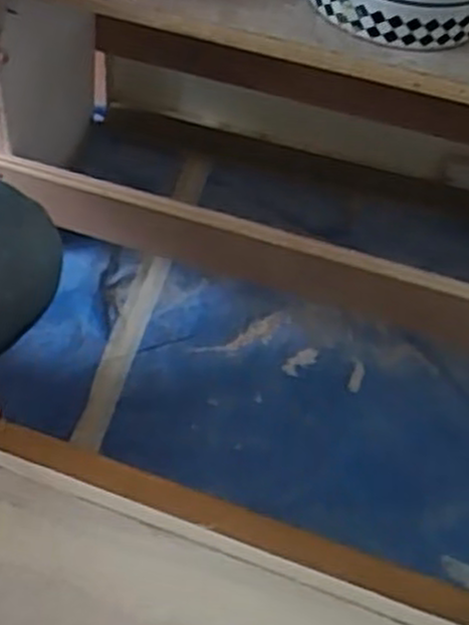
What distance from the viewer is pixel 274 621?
1.494ft

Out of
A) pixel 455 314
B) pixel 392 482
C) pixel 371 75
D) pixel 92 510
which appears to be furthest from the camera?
pixel 392 482

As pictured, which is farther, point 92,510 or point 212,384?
point 212,384

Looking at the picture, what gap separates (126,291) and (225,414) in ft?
0.639

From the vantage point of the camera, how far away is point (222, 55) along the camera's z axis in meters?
0.929

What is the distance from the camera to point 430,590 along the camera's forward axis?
44.4 cm

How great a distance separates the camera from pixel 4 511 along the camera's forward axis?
18.34 inches

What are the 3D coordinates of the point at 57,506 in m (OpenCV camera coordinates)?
(-0.105, 0.112, 0.473)

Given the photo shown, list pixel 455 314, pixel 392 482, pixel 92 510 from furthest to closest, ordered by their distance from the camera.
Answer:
pixel 392 482
pixel 455 314
pixel 92 510

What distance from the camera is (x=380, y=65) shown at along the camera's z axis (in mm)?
598

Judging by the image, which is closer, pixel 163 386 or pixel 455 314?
pixel 455 314

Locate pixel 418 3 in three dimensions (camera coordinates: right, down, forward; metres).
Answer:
(0.136, -0.229, 0.571)

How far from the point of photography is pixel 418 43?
1.984ft

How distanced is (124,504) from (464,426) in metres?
0.554

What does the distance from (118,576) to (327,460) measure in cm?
48.8

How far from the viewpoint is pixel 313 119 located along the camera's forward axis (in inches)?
43.12

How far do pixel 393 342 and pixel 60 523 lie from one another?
0.599 m

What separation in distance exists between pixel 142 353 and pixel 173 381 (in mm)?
53

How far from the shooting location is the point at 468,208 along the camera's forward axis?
1.081 meters

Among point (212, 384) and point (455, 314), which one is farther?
point (212, 384)

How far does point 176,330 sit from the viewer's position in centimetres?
96.4

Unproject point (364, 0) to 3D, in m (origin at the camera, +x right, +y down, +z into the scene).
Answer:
(0.099, -0.237, 0.581)
